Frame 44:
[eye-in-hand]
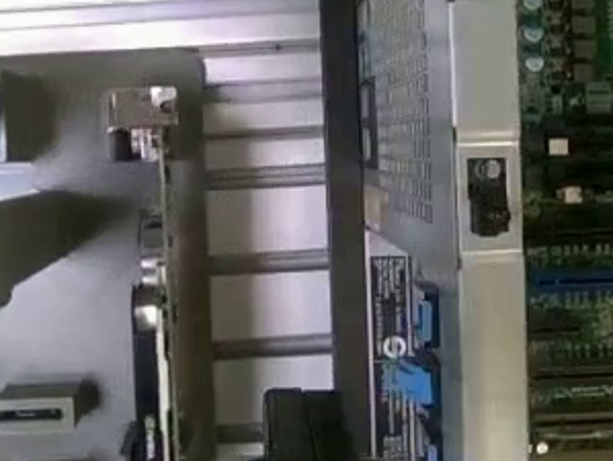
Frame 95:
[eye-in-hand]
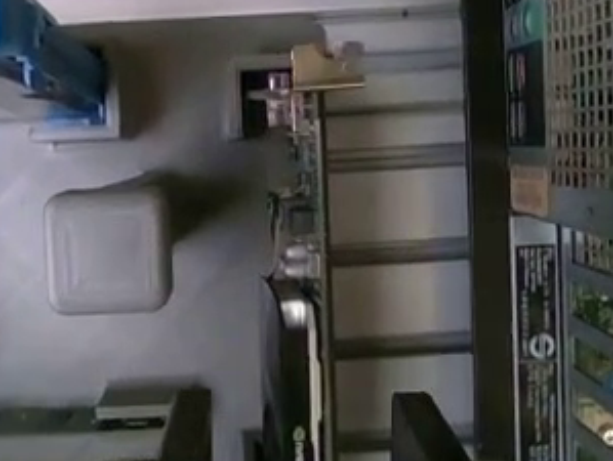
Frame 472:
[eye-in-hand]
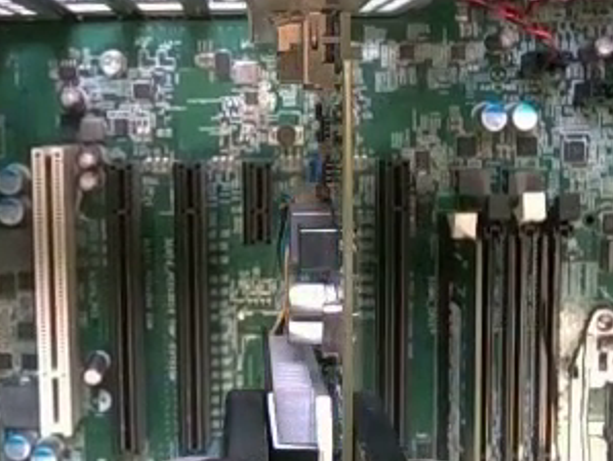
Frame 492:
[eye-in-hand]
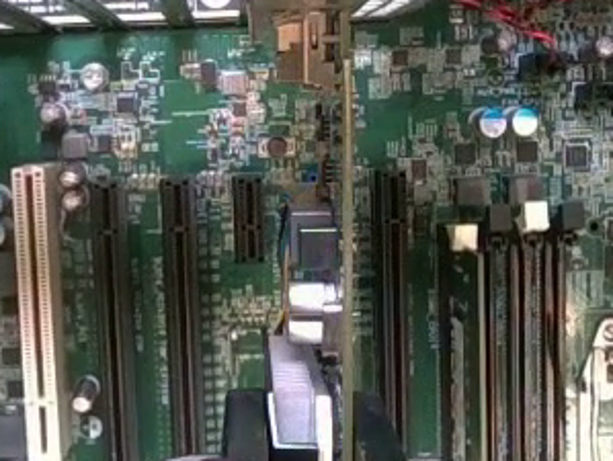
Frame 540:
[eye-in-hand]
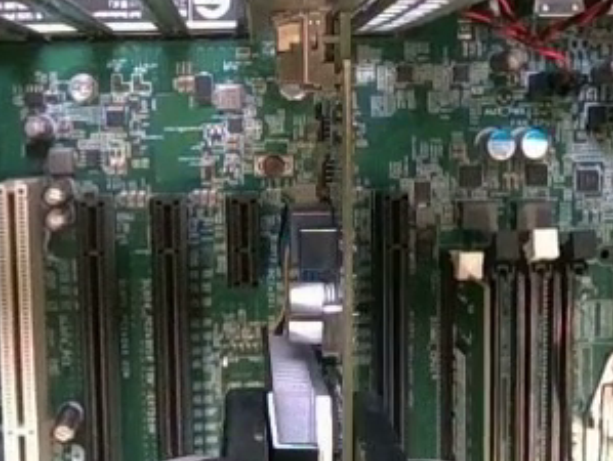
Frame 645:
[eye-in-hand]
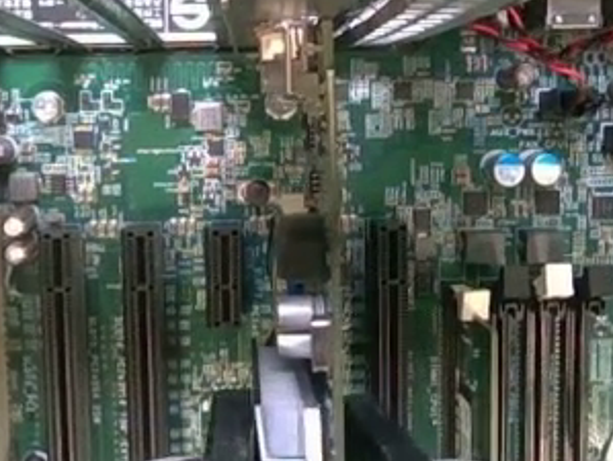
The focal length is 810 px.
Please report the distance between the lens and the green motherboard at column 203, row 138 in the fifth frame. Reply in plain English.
It's about 22.2 cm away.
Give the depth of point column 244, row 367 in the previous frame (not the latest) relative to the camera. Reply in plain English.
23.3 cm, roughly.
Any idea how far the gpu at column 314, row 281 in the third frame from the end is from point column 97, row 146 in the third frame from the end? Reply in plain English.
~10.8 cm
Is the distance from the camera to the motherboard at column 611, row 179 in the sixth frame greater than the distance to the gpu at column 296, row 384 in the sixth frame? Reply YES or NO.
YES
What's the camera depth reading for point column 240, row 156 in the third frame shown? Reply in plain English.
Estimated at 24.5 cm.
